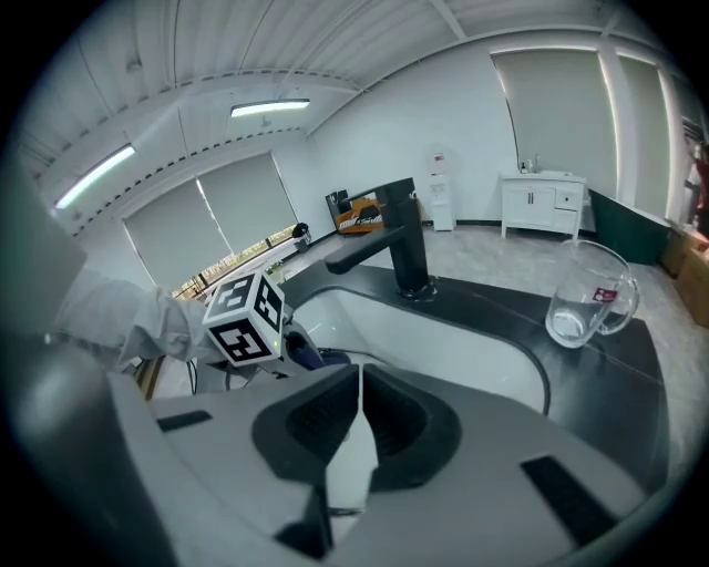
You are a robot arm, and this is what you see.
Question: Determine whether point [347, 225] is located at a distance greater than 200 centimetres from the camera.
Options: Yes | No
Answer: Yes

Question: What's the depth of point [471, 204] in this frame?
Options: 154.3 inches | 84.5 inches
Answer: 84.5 inches

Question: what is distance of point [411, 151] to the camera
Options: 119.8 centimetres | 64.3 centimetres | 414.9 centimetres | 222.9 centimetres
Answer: 222.9 centimetres

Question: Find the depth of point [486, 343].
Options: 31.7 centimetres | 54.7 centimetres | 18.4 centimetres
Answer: 18.4 centimetres

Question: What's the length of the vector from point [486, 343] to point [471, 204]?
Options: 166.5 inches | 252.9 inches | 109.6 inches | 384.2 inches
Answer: 109.6 inches

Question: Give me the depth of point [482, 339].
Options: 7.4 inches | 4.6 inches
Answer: 7.4 inches

